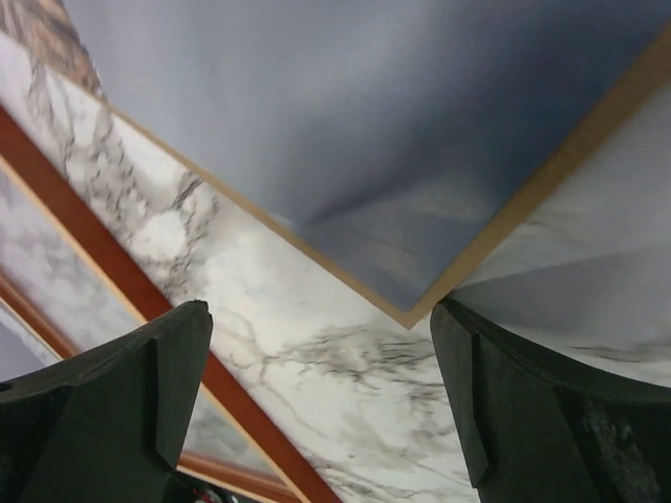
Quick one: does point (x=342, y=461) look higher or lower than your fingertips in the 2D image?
Point (x=342, y=461) is lower in the 2D image.
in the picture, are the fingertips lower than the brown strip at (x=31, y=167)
Yes.
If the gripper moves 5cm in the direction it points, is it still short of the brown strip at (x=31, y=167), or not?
yes
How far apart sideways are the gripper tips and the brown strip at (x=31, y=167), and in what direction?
Compared with the fingertips, the brown strip at (x=31, y=167) sits off to the side by 17.1cm left.
